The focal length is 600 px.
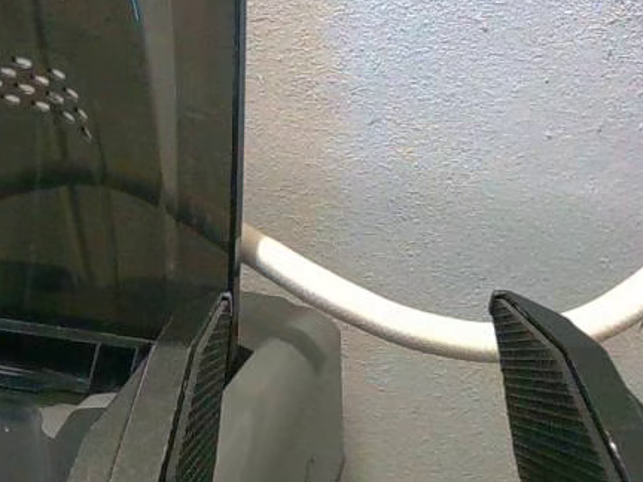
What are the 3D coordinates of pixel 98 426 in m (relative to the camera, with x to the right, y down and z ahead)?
(-0.028, 0.024, 0.075)

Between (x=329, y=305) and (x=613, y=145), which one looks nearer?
(x=329, y=305)

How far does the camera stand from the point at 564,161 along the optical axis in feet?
1.317

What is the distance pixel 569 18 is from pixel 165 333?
37.5cm

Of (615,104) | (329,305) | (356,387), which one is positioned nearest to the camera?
(329,305)

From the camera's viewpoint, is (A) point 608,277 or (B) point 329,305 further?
(A) point 608,277

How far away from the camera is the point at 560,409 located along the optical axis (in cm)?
8.5

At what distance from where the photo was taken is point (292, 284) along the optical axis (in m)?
0.281

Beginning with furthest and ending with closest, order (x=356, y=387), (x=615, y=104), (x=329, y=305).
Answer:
(x=356, y=387), (x=615, y=104), (x=329, y=305)

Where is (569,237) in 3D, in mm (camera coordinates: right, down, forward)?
(166, -2, 412)

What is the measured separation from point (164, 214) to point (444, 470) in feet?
1.071

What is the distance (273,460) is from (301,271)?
8.4 centimetres

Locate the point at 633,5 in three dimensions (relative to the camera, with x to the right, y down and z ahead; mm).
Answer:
(190, -144, 373)

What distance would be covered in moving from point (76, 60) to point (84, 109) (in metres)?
0.023

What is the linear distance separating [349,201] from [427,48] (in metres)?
0.117

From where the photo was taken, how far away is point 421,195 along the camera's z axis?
425 mm

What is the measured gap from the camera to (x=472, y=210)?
42.1 cm

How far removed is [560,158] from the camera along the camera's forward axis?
1.318 feet

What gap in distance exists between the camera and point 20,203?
1.008 feet

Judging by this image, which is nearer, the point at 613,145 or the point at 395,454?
the point at 613,145

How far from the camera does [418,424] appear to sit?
47.6 cm

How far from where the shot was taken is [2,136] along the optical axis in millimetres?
298

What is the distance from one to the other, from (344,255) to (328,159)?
0.234 ft
